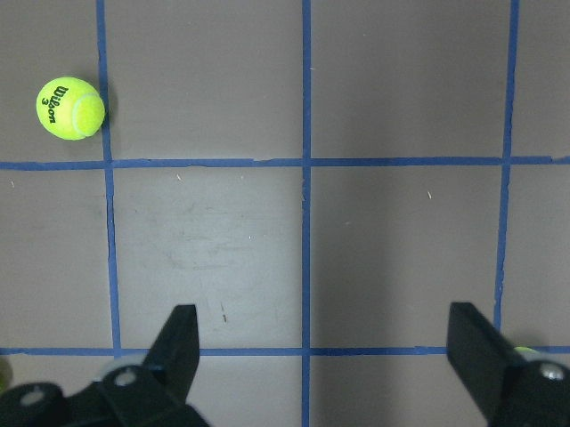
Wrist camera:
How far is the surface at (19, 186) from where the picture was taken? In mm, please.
501 mm
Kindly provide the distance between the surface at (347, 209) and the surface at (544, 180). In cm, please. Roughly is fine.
24 cm
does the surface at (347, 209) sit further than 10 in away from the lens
yes
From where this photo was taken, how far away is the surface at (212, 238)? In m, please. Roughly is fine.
0.51 m
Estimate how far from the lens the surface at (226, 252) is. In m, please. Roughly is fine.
0.51 m
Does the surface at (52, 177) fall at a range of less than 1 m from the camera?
yes
